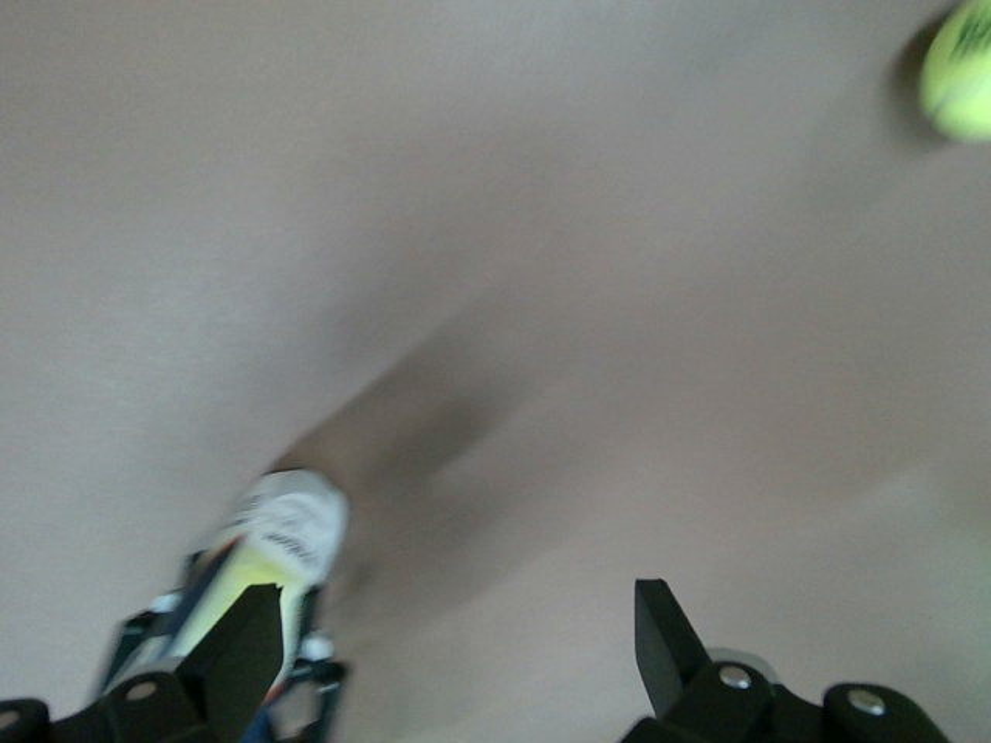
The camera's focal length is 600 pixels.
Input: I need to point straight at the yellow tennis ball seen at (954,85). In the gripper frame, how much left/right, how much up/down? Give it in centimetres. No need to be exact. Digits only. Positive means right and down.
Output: (23, -18)
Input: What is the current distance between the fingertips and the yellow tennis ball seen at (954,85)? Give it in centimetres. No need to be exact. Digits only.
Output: 33
